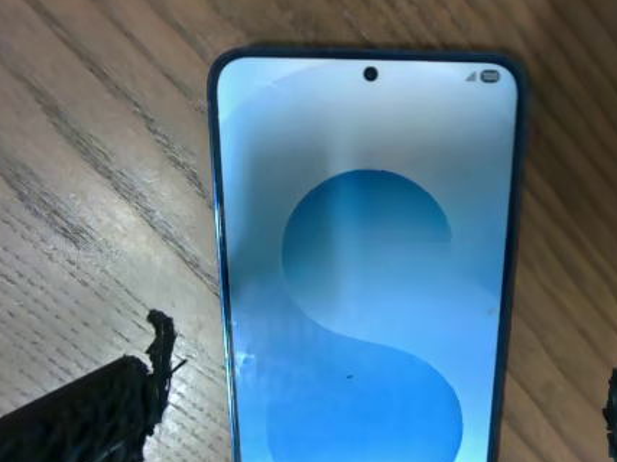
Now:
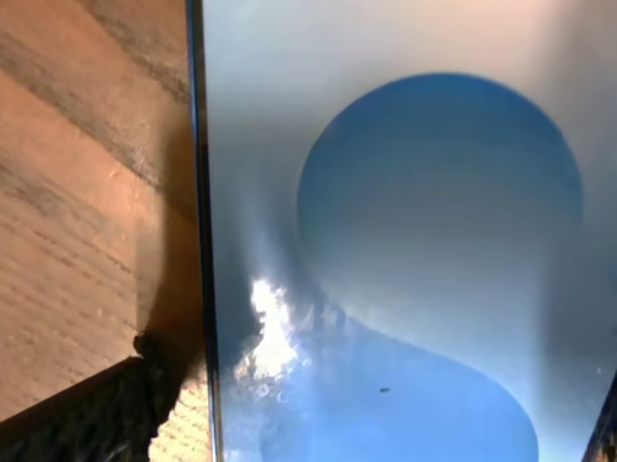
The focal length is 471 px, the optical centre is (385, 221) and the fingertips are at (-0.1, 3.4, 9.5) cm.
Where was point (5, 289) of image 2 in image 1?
[28, 300]
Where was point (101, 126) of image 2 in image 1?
[135, 194]
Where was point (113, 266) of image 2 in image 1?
[119, 288]
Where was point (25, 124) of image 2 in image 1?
[82, 186]
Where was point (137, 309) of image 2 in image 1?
[129, 323]
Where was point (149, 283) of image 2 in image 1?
[144, 304]
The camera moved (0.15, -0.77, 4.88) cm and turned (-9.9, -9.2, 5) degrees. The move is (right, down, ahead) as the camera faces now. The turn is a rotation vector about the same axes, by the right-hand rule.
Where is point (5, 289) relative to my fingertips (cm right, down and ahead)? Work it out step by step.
In image 1: (28, 300)
Lens distortion: small
Corrected for the turn = (28, 300) rotated by (9.9, 9.2, -5) degrees = (144, 238)
Shift in x = 144 - 5 = 139 px
Pixels from centre = 144 - 385 = -241 px
Depth = (focal length · move right - pixels from centre · move ahead) / shift = (471 · 0.15 - (-241) · 4.88) / 139 = (70.65 - (-1176.08)) / 139 = 1246.73 / 139 = 9.0 cm
Right of the camera = (x - centre x) · depth / focal length = (5 - 385) · 9.0 / 471 = -7.3 cm
Down from the camera = (y - centre y) · depth / focal length = (289 - 221) · 9.0 / 471 = 1.3 cm
Offset = (right, down, depth) - fingertips = (-7.3, 1.3, 9.0) - (-0.1, 3.4, 9.5) = (-7.2, -2.1, -0.5) cm
Between the fingers? no
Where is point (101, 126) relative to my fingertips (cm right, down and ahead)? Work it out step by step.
In image 1: (135, 194)
Lens distortion: small
Corrected for the turn = (135, 194) rotated by (9.9, 9.2, -5) degrees = (216, 133)
Shift in x = 216 - 101 = 115 px
Pixels from centre = 216 - 385 = -169 px
Depth = (focal length · move right - pixels from centre · move ahead) / shift = (471 · 0.15 - (-169) · 4.88) / 115 = (70.65 - (-824.72)) / 115 = 895.37 / 115 = 7.8 cm
Right of the camera = (x - centre x) · depth / focal length = (101 - 385) · 7.8 / 471 = -4.7 cm
Down from the camera = (y - centre y) · depth / focal length = (126 - 221) · 7.8 / 471 = -1.6 cm
Offset = (right, down, depth) - fingertips = (-4.7, -1.6, 7.8) - (-0.1, 3.4, 9.5) = (-4.6, -5.0, -1.7) cm
Between the fingers? no
